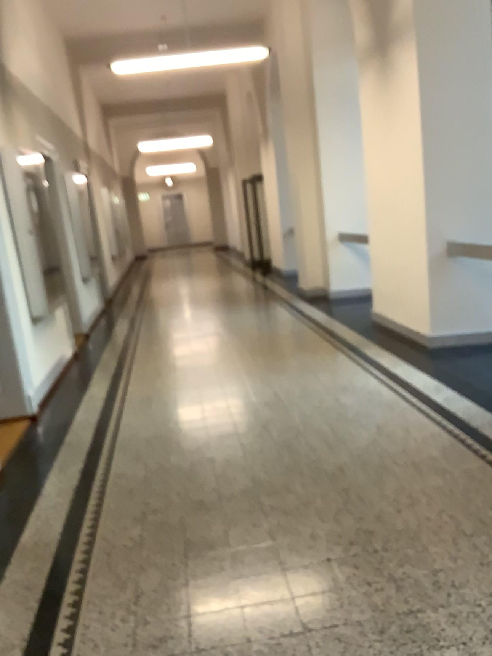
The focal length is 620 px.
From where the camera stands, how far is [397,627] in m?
2.12

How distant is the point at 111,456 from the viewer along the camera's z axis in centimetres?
394

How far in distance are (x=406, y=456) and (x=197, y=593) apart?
154cm

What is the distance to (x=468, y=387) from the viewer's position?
445cm

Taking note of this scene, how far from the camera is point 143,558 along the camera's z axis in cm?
273

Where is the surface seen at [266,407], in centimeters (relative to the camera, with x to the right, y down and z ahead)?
(15, 58, 452)

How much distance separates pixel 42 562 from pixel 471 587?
6.04 ft

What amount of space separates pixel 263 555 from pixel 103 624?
0.71 meters

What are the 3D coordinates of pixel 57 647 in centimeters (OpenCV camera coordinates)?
(-69, 116, 223)

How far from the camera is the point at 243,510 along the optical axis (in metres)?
3.06

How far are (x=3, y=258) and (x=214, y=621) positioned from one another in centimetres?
348

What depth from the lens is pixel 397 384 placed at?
185 inches

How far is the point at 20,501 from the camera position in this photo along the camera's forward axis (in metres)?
3.42

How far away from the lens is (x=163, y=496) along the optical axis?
3.31 m

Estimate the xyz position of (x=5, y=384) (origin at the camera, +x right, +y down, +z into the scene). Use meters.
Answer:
(-1.85, 0.44, 4.77)

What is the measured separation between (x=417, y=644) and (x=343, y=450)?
1.64 m

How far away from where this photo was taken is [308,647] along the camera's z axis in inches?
81.7
